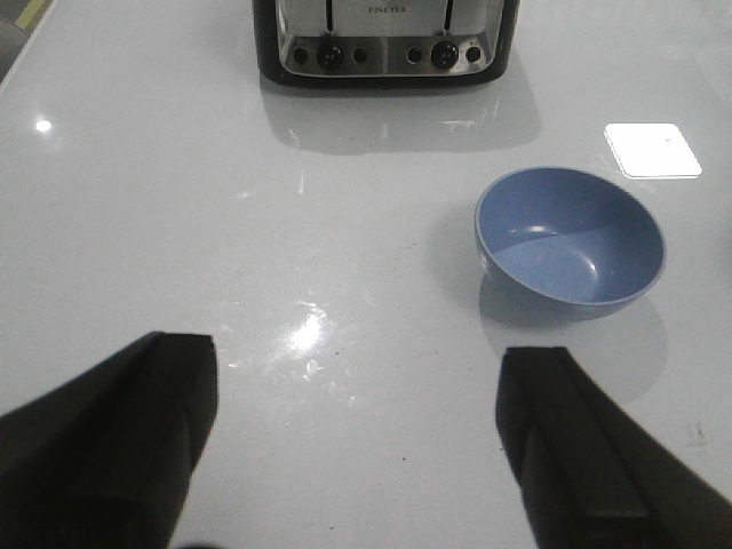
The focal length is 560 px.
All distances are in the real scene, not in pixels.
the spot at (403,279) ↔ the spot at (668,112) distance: 37.3 centimetres
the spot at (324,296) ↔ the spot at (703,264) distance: 31.5 centimetres
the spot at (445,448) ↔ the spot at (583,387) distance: 28.8 centimetres
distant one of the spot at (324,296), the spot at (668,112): the spot at (668,112)
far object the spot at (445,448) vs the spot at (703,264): the spot at (703,264)
